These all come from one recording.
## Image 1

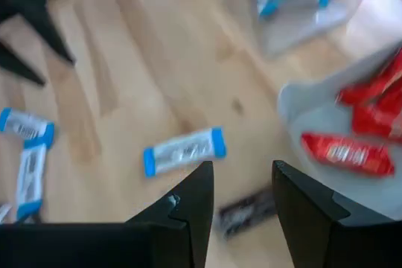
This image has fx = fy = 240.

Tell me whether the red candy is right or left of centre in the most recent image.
right
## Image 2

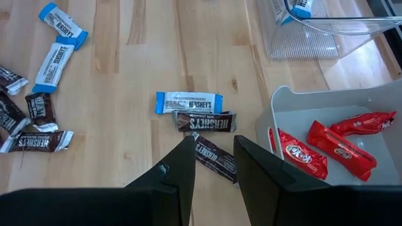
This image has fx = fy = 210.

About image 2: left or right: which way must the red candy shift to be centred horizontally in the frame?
left
